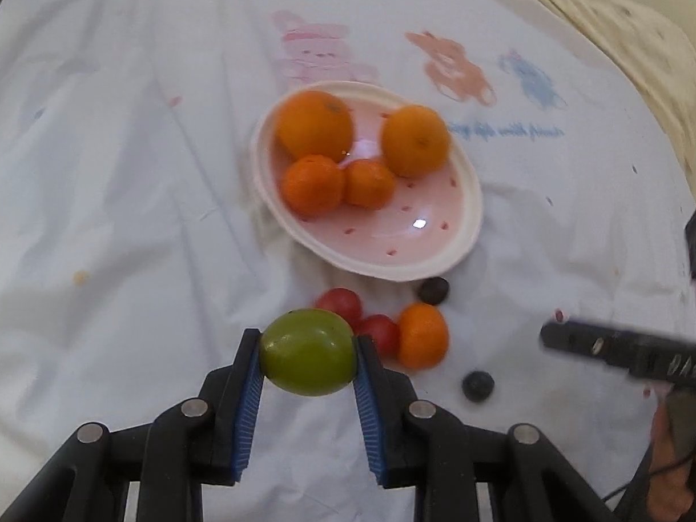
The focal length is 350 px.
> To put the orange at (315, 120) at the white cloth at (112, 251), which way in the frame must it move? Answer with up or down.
Down.
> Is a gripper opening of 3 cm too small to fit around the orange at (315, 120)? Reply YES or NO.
YES.
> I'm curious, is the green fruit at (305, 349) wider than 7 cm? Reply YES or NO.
NO.
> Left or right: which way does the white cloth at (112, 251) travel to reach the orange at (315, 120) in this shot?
Right.
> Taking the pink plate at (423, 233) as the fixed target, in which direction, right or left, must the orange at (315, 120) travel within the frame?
Right.
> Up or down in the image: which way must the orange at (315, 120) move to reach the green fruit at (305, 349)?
Down.
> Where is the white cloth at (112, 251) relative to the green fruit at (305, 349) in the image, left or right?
Left.
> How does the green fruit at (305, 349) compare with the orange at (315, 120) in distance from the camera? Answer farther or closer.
Closer.
